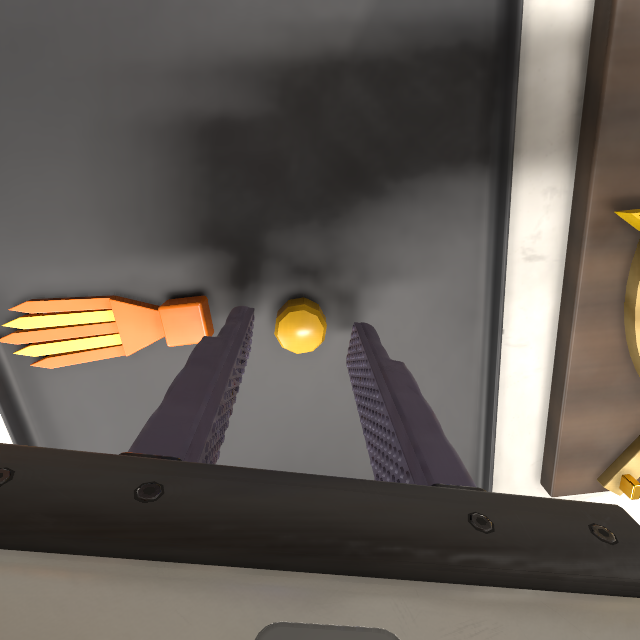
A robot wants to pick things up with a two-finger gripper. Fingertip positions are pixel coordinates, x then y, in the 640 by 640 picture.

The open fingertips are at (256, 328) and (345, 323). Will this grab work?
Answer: Yes

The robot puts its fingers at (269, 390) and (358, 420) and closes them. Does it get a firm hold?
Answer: No

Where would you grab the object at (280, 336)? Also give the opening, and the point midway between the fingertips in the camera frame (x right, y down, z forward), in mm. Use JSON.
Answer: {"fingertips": [[255, 323], [344, 323]], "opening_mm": 52, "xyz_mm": [-11, 2, 231]}

